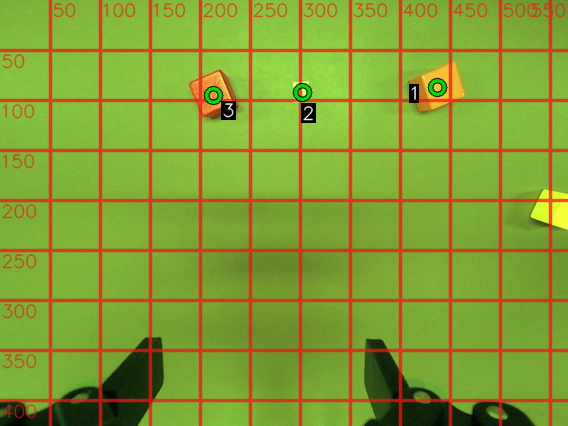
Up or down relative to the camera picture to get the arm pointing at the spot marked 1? up
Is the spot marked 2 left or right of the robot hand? right
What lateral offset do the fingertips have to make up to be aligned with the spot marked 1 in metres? 0.217 m right
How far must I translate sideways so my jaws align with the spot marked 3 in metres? 0.091 m left
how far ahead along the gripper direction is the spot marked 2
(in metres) approx. 0.369 m
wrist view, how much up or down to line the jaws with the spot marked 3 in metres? 0.201 m up
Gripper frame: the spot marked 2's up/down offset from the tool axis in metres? 0.216 m up
